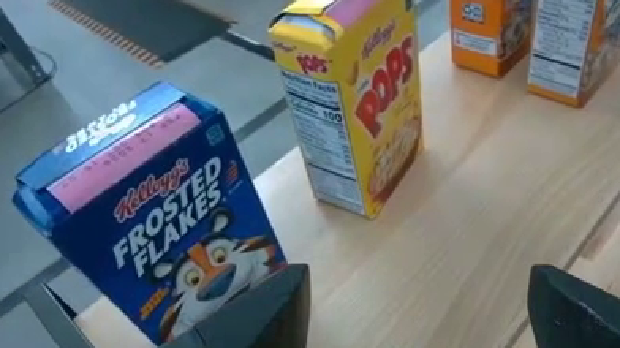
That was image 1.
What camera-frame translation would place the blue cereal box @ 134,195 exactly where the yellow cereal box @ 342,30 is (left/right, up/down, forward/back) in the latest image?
right 70 millimetres, up 73 millimetres, forward 45 millimetres
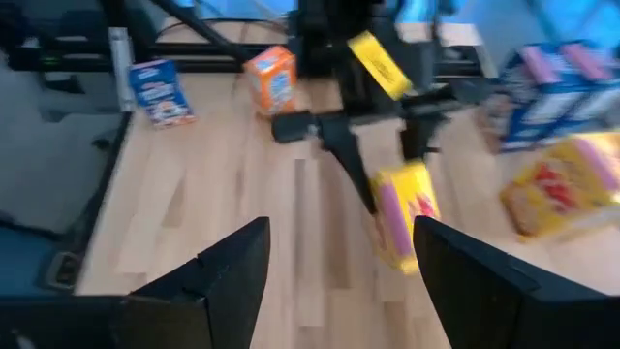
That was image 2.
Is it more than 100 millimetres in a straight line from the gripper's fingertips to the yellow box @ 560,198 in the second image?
yes
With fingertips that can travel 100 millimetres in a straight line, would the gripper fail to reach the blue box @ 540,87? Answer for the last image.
yes
